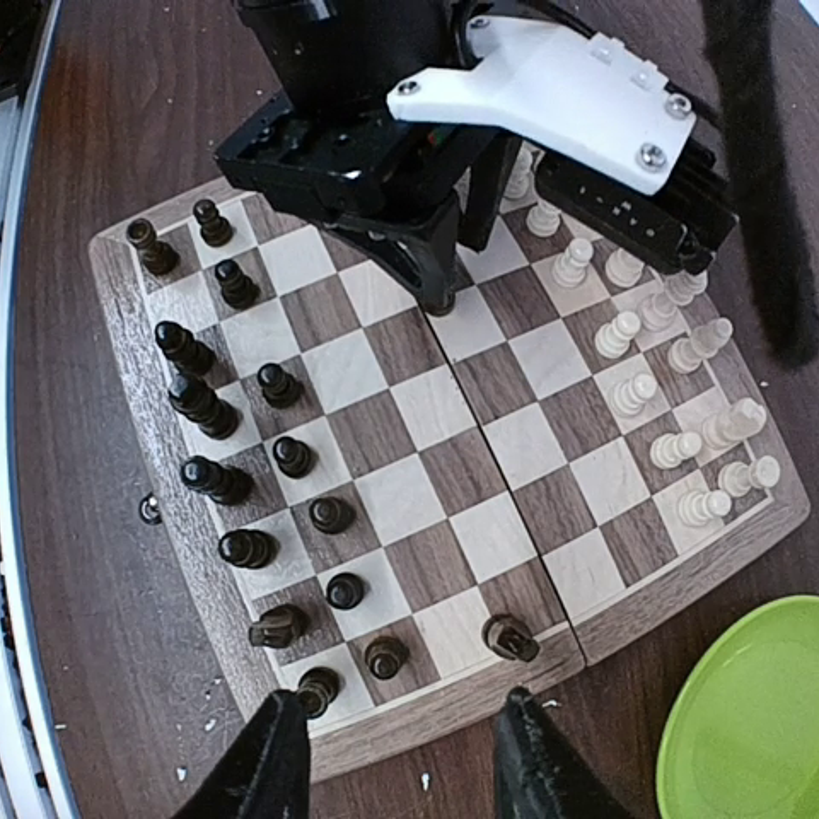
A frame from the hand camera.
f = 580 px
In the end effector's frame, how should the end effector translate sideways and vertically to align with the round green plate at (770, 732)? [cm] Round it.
20 to the right / 16 down
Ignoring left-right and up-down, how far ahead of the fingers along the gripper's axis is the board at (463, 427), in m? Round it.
0.16
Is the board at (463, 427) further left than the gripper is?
no
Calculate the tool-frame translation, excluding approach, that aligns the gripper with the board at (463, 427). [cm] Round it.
3 to the right / 2 down
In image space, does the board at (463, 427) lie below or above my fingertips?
above
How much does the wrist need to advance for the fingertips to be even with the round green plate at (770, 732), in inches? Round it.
3
